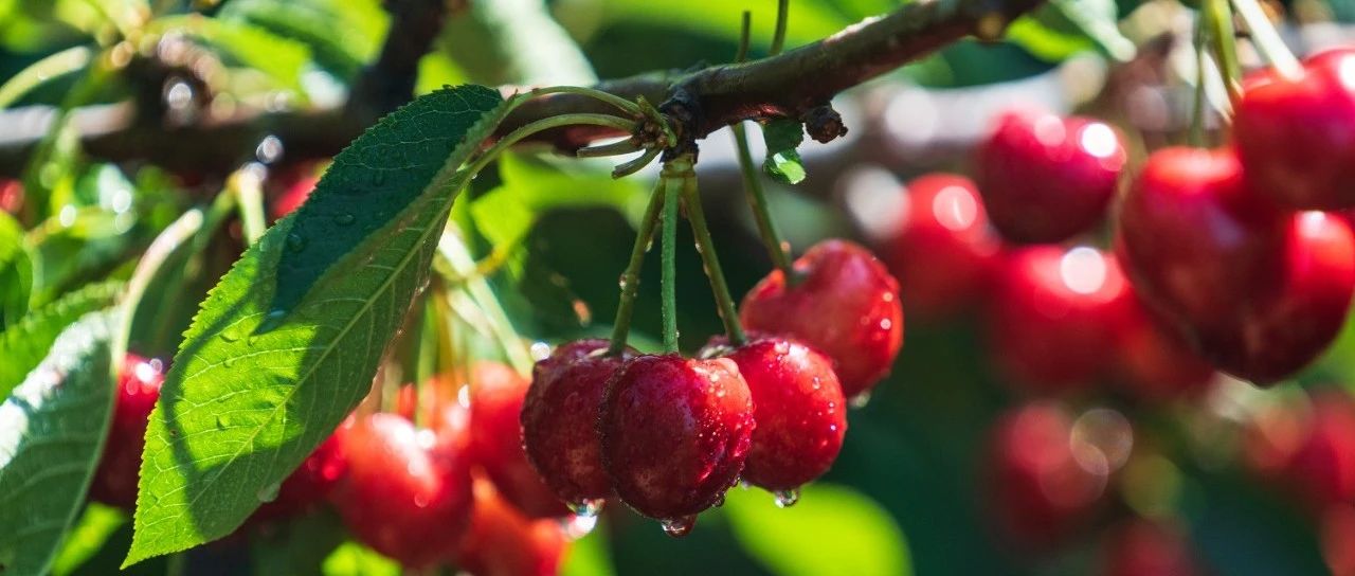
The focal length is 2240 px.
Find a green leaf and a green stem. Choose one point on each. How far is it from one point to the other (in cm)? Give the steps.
Green leaf: pixel (305, 356), depth ~ 28.5 cm
Green stem: pixel (671, 252), depth ~ 29.5 cm
Offset in the image plane ~ 4.8 cm
Depth offset = 29.5 - 28.5 = 1.0 cm
Total distance = sqrt(offset in the image plane**2 + depth offset**2) = sqrt(4.8**2 + 1.0**2) = 4.9 cm
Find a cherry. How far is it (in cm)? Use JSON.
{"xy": [675, 435], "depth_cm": 28.7}
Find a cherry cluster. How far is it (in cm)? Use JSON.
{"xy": [720, 397], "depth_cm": 29.0}
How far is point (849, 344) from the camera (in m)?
0.33
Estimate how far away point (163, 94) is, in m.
0.43
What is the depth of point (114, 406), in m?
0.33
